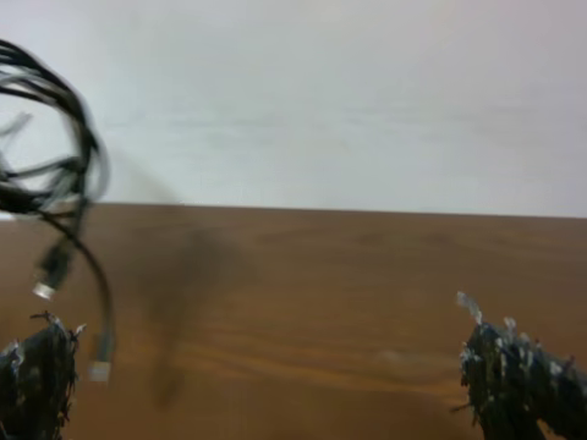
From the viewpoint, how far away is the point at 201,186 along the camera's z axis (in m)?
0.661

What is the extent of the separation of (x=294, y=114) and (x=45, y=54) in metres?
0.414

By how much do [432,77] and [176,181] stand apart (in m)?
0.422

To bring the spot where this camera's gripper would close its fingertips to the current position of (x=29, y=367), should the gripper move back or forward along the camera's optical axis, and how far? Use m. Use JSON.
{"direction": "back", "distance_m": 0.020}

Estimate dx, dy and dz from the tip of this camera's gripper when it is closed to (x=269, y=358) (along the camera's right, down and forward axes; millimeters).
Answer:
(-13, 91, 262)

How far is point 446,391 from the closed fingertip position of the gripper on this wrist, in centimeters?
28.4

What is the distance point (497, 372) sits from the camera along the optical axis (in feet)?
0.281

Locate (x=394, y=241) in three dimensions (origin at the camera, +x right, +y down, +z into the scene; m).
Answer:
(0.135, 0.029, 0.548)

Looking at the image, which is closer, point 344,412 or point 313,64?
point 344,412

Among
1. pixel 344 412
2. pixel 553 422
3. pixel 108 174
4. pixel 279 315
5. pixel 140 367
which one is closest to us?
pixel 553 422

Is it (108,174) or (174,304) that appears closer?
(174,304)

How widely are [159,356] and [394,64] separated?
1.518ft

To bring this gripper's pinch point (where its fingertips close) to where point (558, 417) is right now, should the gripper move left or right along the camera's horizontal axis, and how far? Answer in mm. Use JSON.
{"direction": "right", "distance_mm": 53}

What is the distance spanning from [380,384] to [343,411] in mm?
43

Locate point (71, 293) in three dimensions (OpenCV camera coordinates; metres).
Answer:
(-0.262, 0.088, 0.446)

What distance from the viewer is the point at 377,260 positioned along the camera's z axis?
504 mm

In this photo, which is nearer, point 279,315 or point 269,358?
point 269,358

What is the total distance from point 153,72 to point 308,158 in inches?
10.75

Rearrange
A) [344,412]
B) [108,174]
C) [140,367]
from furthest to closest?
[108,174]
[140,367]
[344,412]

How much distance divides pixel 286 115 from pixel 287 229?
0.169 metres

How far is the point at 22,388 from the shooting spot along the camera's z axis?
7.2cm

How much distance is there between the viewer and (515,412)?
8.6 centimetres

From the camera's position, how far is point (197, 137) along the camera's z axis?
626mm

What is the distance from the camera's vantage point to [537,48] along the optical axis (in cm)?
51.5

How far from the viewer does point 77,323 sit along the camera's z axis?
1.310ft

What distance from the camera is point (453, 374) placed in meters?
0.341

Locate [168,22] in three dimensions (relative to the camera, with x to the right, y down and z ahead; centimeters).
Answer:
(-18.2, -28.7, 55.8)
